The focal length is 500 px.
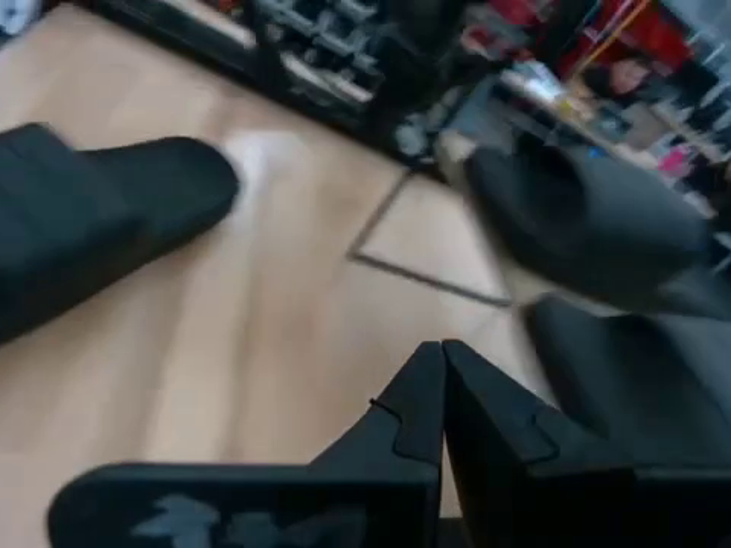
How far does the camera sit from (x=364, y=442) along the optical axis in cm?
6.1

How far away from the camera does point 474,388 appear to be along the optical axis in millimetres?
77

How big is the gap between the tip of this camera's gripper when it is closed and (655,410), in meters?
0.109

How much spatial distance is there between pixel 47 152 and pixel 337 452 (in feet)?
0.901

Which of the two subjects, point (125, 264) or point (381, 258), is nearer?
point (125, 264)

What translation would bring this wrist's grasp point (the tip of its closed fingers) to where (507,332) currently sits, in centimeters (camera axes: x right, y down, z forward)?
(12.9, 4.1, 38.4)

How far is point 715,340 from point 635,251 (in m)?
0.069

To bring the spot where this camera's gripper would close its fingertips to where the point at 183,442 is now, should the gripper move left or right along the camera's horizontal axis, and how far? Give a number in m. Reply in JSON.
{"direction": "left", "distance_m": 0.111}

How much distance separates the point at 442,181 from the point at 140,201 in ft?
1.405

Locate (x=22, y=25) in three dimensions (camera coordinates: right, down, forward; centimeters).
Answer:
(-28.3, -20.5, 41.6)

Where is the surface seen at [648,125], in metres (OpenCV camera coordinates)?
(1.387, -0.729, 2.320)

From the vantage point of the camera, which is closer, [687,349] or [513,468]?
[513,468]

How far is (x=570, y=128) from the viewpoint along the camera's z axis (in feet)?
6.746

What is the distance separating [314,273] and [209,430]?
163 mm

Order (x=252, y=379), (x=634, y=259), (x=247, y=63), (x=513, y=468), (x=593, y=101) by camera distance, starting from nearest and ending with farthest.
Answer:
1. (x=513, y=468)
2. (x=634, y=259)
3. (x=252, y=379)
4. (x=247, y=63)
5. (x=593, y=101)

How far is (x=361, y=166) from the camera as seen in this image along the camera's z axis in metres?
0.573

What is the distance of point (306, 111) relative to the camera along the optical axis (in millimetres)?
580

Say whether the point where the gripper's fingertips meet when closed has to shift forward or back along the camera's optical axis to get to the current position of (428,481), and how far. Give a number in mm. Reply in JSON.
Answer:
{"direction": "back", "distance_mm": 74}

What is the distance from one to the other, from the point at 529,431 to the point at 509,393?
1.2 centimetres

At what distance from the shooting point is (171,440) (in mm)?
257

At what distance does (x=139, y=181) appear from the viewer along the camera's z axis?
1.056ft

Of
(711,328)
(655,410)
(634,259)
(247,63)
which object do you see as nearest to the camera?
(655,410)

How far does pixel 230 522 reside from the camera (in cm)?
3.5

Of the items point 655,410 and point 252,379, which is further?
point 252,379

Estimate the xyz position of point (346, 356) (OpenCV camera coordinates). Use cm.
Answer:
(-1.3, 6.0, 35.8)

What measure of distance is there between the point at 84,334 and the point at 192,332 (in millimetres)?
58

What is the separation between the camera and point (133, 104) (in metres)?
0.430
